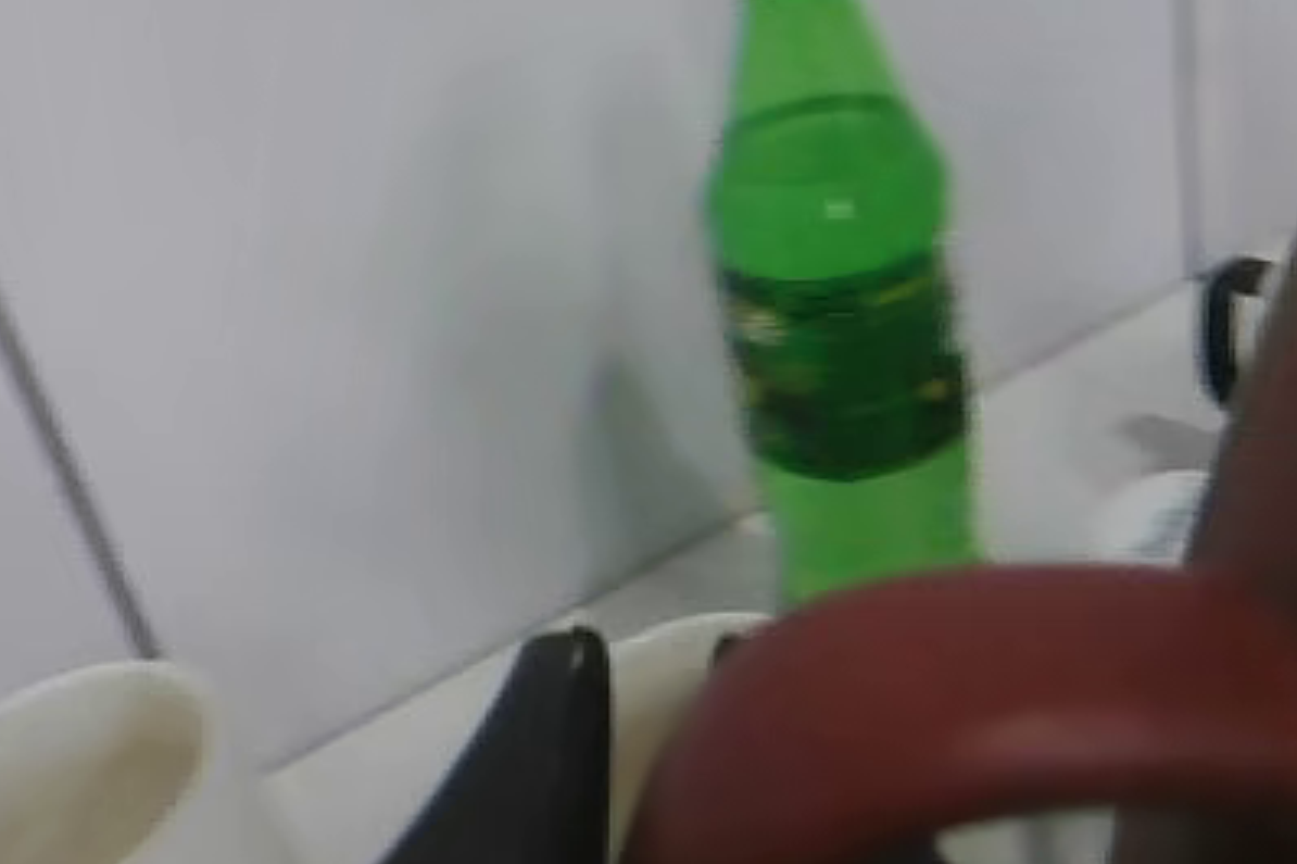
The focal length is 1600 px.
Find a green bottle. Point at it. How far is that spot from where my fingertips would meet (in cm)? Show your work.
Where the fingertips would meet: at (656, 801), depth ~ 12.0 cm
Green bottle: at (826, 193), depth ~ 37.3 cm
Ahead = object depth - fingertip depth = 37.3 - 12.0 = 25.3 cm
Right of the fingertips ~ 4.5 cm
Down from the fingertips ~ -6.7 cm
Total distance = sqrt(ahead**2 + right**2 + down**2) = sqrt(25.3**2 + 4.5**2 + (-6.7)**2) = 26.6 cm
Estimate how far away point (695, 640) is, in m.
0.384
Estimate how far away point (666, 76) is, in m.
0.476
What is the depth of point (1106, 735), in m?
0.073
